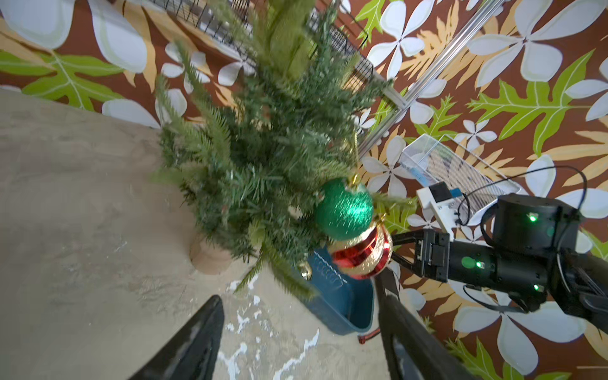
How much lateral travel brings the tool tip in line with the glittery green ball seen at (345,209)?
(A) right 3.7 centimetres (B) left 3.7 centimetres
A

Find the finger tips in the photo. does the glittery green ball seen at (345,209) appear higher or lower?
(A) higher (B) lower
A

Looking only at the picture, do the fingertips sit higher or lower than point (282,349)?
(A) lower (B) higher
B

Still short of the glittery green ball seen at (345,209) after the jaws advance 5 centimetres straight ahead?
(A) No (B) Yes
B

